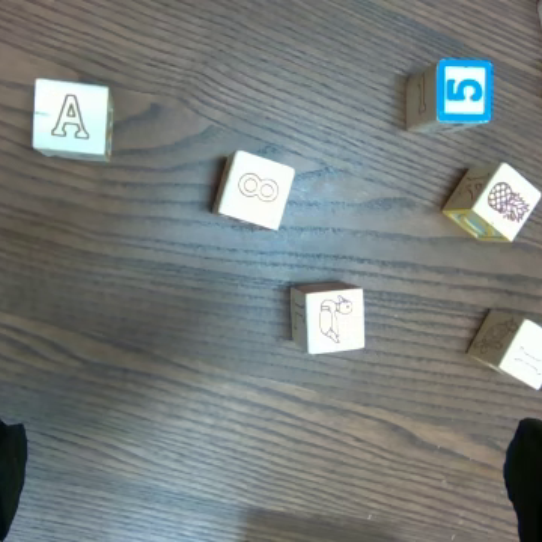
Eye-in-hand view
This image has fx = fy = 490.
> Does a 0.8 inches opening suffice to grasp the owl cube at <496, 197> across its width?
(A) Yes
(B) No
B
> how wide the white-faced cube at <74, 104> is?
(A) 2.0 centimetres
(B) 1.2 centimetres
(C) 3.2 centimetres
C
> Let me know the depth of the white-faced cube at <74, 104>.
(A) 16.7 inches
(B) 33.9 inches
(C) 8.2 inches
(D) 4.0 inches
C
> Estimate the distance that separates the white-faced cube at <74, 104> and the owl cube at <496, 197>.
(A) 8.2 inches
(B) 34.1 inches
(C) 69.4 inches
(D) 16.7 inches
A
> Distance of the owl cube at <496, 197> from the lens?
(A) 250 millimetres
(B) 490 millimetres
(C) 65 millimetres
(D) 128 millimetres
A
